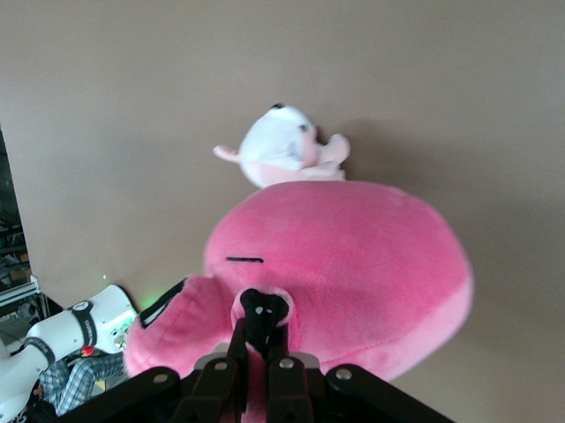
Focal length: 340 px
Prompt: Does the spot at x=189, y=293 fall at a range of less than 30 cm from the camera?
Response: Yep.

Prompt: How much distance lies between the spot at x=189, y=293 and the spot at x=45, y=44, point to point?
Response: 1122 mm.

